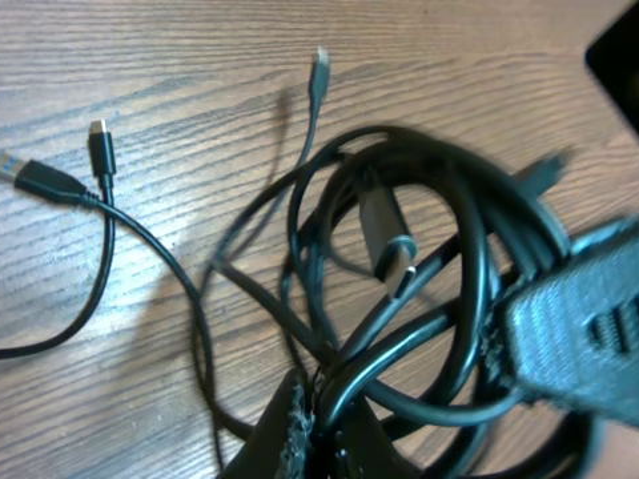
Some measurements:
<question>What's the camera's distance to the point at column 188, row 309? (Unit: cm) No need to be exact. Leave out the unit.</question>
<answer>25</answer>
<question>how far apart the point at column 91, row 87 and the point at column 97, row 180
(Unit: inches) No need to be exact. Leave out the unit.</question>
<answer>2</answer>
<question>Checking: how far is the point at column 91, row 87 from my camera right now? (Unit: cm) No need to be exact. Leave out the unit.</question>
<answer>24</answer>
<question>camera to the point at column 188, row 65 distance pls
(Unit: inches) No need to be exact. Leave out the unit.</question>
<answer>11</answer>
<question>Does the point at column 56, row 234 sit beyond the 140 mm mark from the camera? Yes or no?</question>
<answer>yes</answer>
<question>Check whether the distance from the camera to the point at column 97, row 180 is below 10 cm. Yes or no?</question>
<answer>no</answer>
